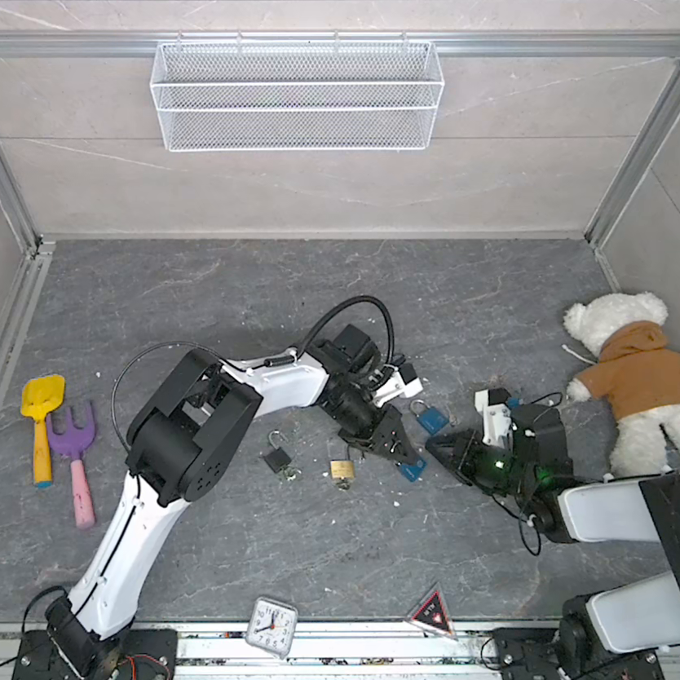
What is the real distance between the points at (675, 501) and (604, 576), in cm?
42.2
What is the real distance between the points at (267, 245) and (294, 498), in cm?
53.0
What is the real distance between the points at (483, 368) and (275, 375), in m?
0.507
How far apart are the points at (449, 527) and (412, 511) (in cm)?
5.6
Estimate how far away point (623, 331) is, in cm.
98.9
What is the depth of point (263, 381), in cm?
63.8
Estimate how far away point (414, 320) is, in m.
1.095
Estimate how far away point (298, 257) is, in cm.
120.4
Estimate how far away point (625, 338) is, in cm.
97.4
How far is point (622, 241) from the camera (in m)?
1.218
